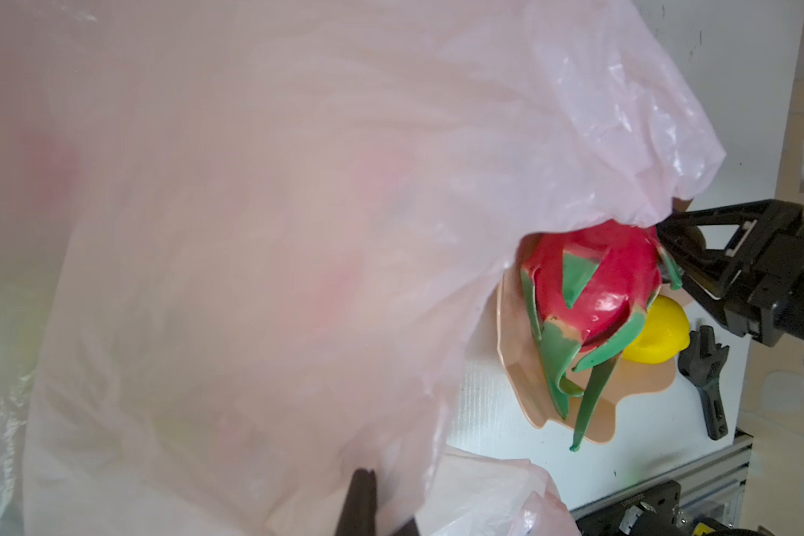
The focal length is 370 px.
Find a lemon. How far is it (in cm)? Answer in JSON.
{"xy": [661, 339], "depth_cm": 32.9}
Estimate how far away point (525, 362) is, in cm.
32.8
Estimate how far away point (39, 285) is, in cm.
20.1
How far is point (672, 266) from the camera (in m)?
0.279
